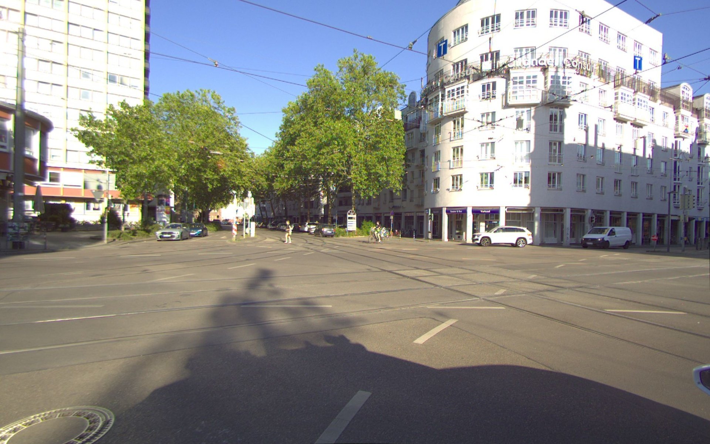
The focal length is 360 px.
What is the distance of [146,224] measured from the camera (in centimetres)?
3478

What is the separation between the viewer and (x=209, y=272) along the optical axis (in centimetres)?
989

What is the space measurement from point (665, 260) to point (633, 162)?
29.6m

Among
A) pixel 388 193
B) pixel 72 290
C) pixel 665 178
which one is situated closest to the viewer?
pixel 72 290

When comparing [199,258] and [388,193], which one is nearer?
[199,258]

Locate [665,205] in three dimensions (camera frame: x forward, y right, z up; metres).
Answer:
(43.31, 36.58, 2.15)

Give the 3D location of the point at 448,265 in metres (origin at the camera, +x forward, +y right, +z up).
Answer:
(12.34, 3.08, -1.34)

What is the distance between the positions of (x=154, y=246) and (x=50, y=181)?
42.8 m

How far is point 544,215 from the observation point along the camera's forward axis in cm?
3744

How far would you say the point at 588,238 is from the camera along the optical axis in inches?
1220

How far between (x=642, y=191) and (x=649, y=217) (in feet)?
11.7

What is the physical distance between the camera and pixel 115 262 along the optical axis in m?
11.4

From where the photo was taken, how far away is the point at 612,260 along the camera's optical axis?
15398mm

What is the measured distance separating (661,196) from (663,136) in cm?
674

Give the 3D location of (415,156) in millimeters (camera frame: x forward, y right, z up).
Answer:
(52938, 8343, 9558)

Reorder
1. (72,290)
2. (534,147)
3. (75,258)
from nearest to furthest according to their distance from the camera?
(72,290) → (75,258) → (534,147)

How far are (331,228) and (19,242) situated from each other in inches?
1171

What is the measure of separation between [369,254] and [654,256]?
1430cm

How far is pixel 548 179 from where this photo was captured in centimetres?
3348

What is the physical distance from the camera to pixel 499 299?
7.33 metres

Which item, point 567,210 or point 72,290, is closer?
point 72,290

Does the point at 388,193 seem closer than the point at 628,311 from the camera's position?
No

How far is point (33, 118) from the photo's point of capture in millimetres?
25130
